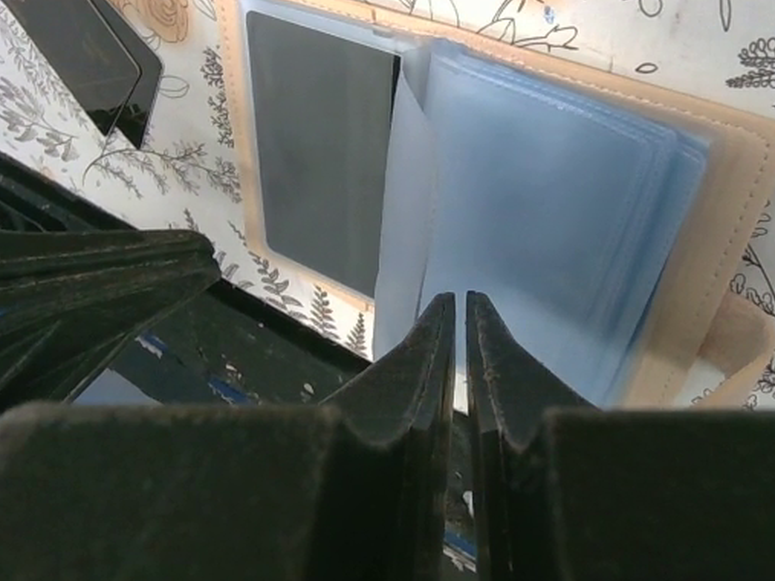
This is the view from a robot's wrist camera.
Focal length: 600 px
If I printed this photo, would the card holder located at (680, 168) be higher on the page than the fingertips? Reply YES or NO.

YES.

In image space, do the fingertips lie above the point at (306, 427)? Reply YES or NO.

YES.

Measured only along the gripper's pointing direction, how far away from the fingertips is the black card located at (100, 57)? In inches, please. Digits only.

4.8

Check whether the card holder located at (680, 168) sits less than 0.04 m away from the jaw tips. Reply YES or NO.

NO.

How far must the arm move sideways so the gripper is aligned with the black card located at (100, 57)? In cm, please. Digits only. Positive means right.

-14.3

